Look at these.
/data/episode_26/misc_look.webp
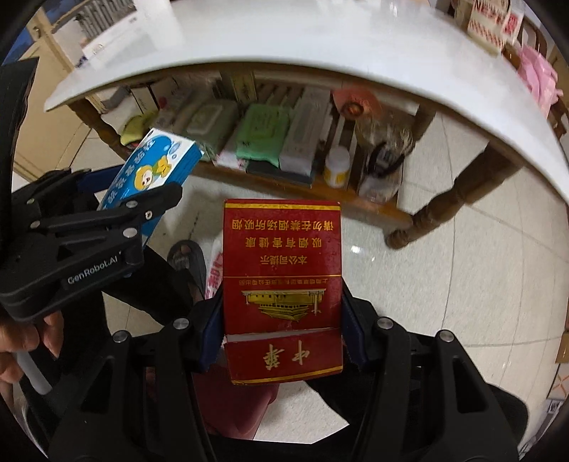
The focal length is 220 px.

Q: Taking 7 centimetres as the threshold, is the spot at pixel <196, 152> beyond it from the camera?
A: Yes.
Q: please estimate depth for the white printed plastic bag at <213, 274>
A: 37.9 centimetres, roughly.
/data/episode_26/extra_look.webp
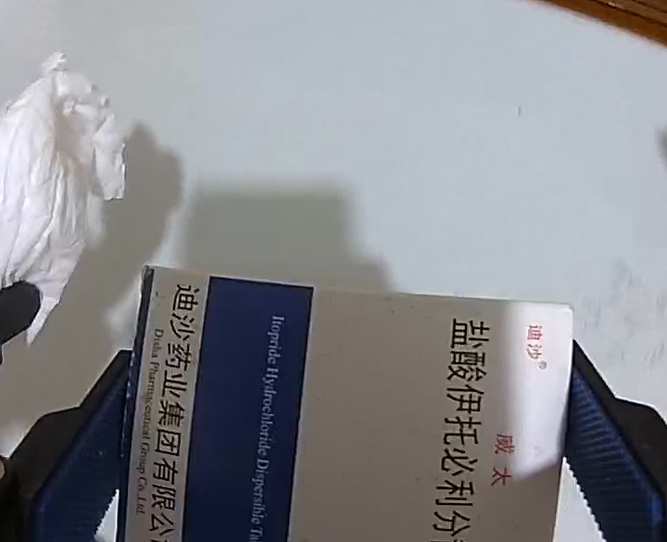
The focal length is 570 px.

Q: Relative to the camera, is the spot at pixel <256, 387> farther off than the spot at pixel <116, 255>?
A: No.
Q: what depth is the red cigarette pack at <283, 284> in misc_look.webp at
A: That's 9.5 centimetres.
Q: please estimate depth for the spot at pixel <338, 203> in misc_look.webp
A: It's roughly 10.5 centimetres from the lens.
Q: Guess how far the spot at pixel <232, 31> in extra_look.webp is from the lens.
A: It's roughly 41.2 centimetres from the lens.
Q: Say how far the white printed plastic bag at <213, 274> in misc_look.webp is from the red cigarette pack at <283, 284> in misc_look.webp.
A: Close to 31.8 centimetres.
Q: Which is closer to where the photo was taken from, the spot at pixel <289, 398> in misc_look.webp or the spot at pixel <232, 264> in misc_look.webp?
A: That would be the spot at pixel <232, 264> in misc_look.webp.
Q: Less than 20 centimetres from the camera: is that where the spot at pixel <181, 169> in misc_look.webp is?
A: Yes.
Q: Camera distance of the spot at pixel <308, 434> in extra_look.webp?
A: That's 10.0 centimetres.
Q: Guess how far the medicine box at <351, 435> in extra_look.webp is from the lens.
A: It's roughly 9.9 centimetres from the lens.
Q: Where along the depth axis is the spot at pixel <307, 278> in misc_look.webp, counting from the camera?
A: It's about 9.7 centimetres away.
